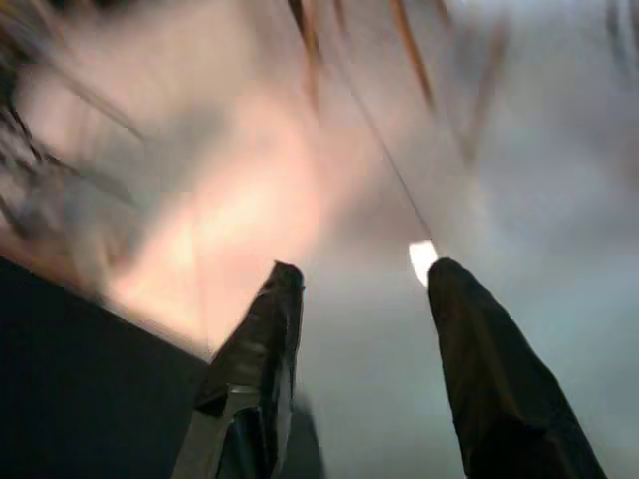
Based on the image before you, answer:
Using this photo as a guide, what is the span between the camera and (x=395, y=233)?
2.771 feet

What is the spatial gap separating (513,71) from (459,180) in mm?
315

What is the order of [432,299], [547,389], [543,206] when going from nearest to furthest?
[547,389]
[432,299]
[543,206]

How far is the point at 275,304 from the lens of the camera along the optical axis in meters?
0.082

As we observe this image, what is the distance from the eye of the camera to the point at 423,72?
103.7 cm

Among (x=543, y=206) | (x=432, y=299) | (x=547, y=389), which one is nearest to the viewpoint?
(x=547, y=389)

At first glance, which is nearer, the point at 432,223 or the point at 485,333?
the point at 485,333

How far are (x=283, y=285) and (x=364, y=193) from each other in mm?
834

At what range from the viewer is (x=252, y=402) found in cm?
6.2

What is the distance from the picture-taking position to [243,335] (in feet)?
0.238

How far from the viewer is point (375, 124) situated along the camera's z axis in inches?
39.44

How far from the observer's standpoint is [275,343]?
0.071 metres

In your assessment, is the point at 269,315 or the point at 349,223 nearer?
the point at 269,315

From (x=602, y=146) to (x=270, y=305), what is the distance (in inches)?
37.15

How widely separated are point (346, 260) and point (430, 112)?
0.415m

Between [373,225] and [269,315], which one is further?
[373,225]

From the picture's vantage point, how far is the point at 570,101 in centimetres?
86.3

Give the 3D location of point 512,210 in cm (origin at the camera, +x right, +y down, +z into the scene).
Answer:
(36.9, -5.6, 80.5)

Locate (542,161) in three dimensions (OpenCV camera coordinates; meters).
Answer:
(0.440, -0.157, 0.829)

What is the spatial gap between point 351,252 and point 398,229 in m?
0.108

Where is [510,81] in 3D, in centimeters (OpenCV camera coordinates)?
(42.2, -35.7, 93.0)

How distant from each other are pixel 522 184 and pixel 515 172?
30mm

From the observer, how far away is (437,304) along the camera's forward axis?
0.093 meters
